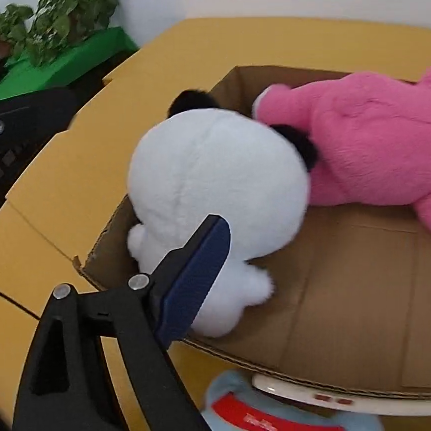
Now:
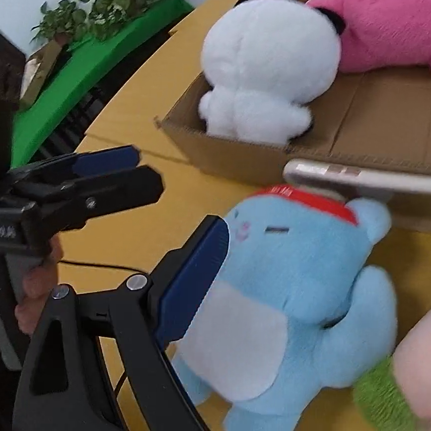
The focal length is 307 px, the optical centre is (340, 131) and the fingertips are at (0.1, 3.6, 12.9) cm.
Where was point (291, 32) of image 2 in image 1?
[251, 180]
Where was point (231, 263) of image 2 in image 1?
out of view
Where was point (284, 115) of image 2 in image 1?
[240, 283]
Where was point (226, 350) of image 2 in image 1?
out of view
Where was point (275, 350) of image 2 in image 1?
out of view
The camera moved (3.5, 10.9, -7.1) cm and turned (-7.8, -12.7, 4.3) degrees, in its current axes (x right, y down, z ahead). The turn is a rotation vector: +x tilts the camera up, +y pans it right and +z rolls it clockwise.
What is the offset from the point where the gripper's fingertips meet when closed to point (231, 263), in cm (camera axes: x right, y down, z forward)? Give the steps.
Same point in image 1: out of view, so can't triangulate
Depth ≈ 16.6 cm
Right of the camera ≈ -6.6 cm
Down from the camera ≈ 8.1 cm
Offset = (right, down, depth) - fingertips = (-6.6, 8.1, 16.6) - (0.1, 3.6, 12.9) = (-6.7, 4.5, 3.7) cm
Is that point where the fingertips would close? no
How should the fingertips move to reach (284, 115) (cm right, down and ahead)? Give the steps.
Same point in image 1: (240, 283)
Lens distortion: too large to triangulate
Depth ≈ 30.6 cm
Right of the camera = (x - centre x) * depth / focal length = (284 - 340) * 30.6 / 307 = -5.6 cm
Down from the camera = (y - centre y) * depth / focal length = (115 - 131) * 30.6 / 307 = -1.6 cm
Offset = (right, down, depth) - fingertips = (-5.6, -1.6, 30.6) - (0.1, 3.6, 12.9) = (-5.7, -5.2, 17.7) cm
Is that point where the fingertips would close? no
